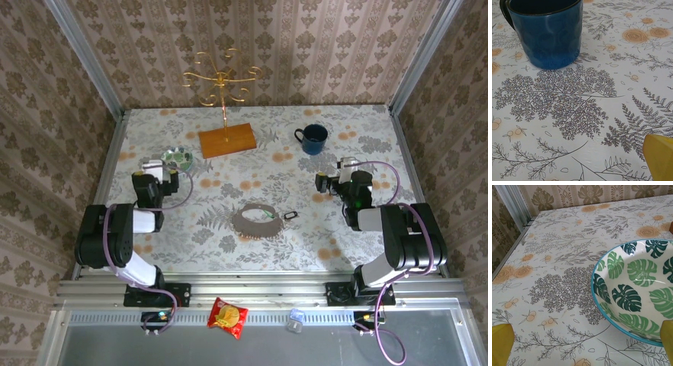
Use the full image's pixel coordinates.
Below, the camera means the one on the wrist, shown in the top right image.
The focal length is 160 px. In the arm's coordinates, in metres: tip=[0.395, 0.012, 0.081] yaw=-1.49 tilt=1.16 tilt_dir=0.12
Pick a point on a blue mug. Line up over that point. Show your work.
Blue mug: pixel (547, 29)
Where the gripper would land: (569, 171)
Gap right in the image ≈ -0.015 m
Gap up in the image ≈ 0.121 m
Image right, in the arm's axes = (cos(yaw), sin(yaw)) = (cos(-1.49), sin(-1.49)) = (0.081, -0.997)
Image up, in the arm's axes = (-sin(yaw), cos(yaw)) = (0.997, 0.081)
Move = gap right × image right + gap up × image up = -0.015 × (0.081, -0.997) + 0.121 × (0.997, 0.081) = (0.119, 0.025) m
Goal = tip + move = (0.395, 0.012) + (0.119, 0.025) = (0.514, 0.037) m
Length of the move = √(0.119² + 0.025²) = 0.122 m
Lined up to begin with (within 0.02 m)? 0.122 ≥ 0.02, so no
